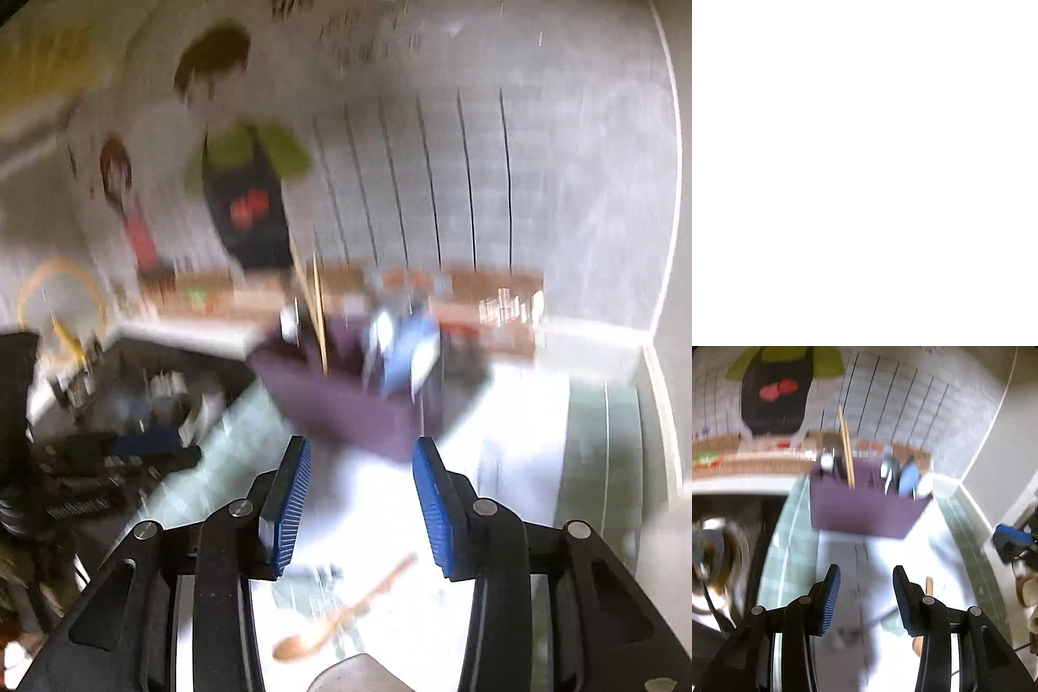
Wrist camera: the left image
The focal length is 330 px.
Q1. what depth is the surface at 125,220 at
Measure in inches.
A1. About 24.1in from the camera.

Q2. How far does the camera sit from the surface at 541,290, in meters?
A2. That's 0.310m.

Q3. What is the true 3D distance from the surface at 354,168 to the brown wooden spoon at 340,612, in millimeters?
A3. My estimate is 432mm.

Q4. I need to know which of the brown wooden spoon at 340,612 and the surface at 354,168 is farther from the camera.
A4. Farther: the surface at 354,168

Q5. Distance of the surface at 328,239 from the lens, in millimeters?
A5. Roughly 411mm.

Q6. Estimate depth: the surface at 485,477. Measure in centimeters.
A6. The surface at 485,477 sits about 26.4cm away.

